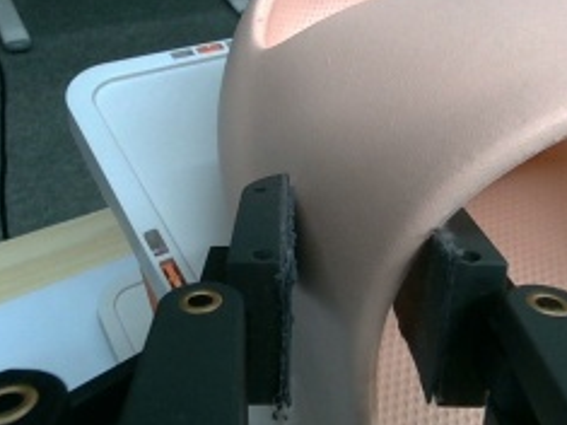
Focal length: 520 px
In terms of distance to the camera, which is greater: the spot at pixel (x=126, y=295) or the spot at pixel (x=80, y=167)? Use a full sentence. From the camera's viewpoint, the farther of the spot at pixel (x=126, y=295) and the spot at pixel (x=80, y=167) is the spot at pixel (x=80, y=167).
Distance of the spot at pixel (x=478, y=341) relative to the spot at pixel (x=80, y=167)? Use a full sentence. The distance of the spot at pixel (x=80, y=167) from the spot at pixel (x=478, y=341) is about 1.287 meters.
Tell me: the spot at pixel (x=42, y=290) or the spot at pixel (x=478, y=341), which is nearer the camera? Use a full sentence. Between the spot at pixel (x=42, y=290) and the spot at pixel (x=478, y=341), the lens is nearest to the spot at pixel (x=478, y=341).
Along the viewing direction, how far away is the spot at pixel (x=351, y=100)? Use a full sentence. In camera coordinates, the spot at pixel (x=351, y=100) has a depth of 0.105 meters.
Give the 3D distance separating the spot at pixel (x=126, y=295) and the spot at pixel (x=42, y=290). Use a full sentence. The direct distance between the spot at pixel (x=126, y=295) and the spot at pixel (x=42, y=290) works out to 0.052 meters.
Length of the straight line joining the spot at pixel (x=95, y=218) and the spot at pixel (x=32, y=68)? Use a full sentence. The distance separating the spot at pixel (x=95, y=218) and the spot at pixel (x=32, y=68) is roughly 1.236 meters.
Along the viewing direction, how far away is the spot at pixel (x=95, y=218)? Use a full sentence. By my estimate, the spot at pixel (x=95, y=218) is 0.389 meters from the camera.
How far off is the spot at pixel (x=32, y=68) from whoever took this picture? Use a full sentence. The range from the camera to the spot at pixel (x=32, y=68) is 1.422 meters.
